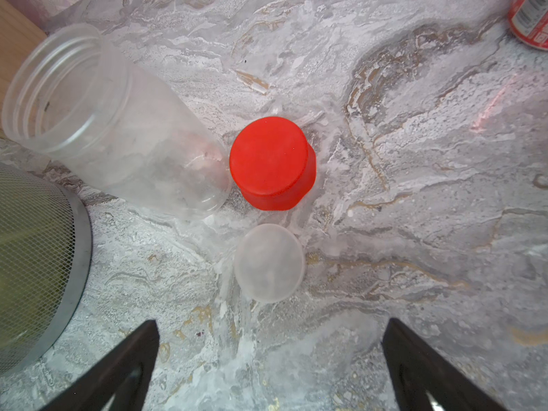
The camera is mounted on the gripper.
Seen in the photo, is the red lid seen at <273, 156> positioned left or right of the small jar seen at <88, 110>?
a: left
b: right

b

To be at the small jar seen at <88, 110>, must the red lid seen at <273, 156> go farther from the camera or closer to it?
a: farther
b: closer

b

